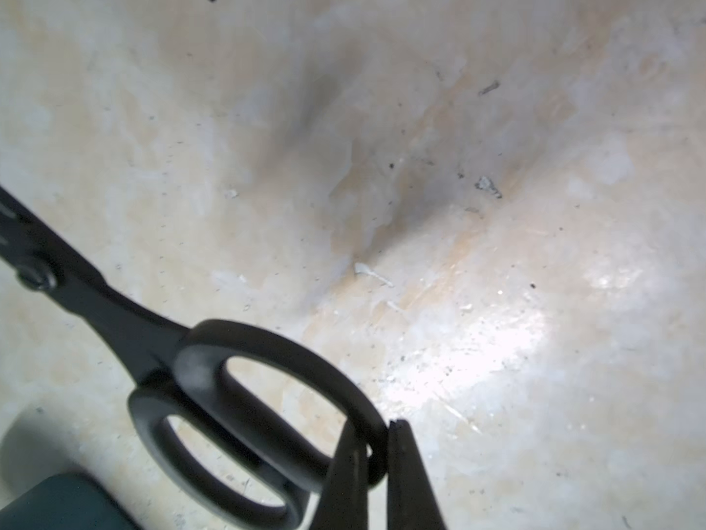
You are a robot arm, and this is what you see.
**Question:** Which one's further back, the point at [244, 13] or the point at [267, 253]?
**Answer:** The point at [267, 253].

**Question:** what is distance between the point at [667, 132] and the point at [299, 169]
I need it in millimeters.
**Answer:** Around 139 mm.

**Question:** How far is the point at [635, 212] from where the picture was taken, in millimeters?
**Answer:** Around 115 mm.

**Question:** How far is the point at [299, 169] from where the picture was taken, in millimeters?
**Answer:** Around 152 mm.

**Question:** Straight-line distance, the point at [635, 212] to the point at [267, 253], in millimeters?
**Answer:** Around 158 mm.

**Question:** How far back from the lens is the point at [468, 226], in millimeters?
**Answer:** Around 135 mm.

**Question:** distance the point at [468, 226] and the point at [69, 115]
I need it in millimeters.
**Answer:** Around 220 mm.

